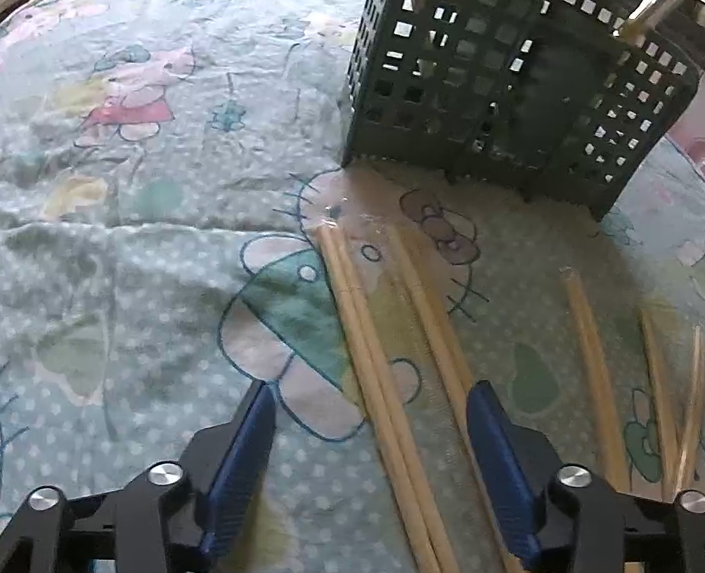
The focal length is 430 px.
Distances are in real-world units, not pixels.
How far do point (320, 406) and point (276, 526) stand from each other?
39 mm

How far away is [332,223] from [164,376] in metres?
0.089

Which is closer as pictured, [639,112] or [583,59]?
[583,59]

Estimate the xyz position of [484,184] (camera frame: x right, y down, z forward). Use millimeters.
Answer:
(71, -55, 223)

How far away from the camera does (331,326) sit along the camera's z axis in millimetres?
144

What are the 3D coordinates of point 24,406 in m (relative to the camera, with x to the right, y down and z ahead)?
(-0.096, 0.035, 0.096)

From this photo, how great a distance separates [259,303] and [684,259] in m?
0.293

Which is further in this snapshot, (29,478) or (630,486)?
(630,486)

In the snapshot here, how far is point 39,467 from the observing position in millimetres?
88

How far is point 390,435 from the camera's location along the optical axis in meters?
0.123

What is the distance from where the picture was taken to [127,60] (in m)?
0.221

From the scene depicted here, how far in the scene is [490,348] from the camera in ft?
0.502

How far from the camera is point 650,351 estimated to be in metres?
0.174

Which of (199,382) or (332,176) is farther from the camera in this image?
(332,176)

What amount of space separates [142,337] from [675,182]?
0.472 m

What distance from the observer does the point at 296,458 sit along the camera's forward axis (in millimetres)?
114

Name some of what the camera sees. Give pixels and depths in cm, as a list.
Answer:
- dark green lattice utensil holder [509,72]: 17.1 cm
- Hello Kitty cloth [53,191]: 14.7 cm

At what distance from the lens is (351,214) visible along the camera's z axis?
0.587 ft
